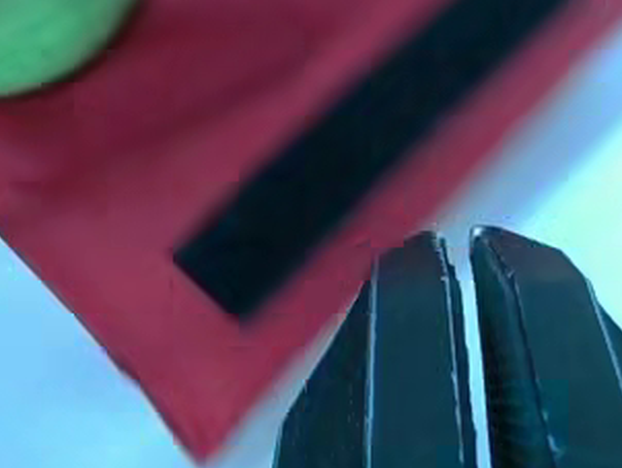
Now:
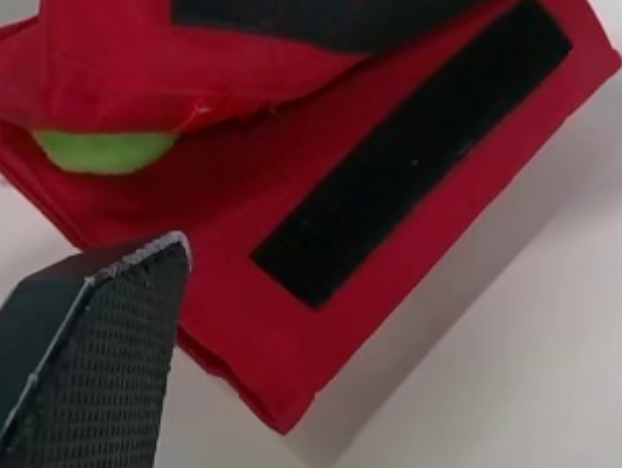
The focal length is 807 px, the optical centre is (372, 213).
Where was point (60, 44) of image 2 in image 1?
moved
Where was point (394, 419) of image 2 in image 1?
hidden
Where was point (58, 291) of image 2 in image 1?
on the gripper
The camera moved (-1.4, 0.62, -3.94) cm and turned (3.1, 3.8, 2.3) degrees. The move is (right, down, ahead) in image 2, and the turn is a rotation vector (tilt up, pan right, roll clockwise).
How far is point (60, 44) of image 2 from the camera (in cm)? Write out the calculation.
In image 1: it moved, so can't triangulate
Depth ≈ 18.4 cm
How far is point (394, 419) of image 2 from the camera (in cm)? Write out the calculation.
In image 1: hidden, so can't triangulate
Depth ≈ 21.6 cm
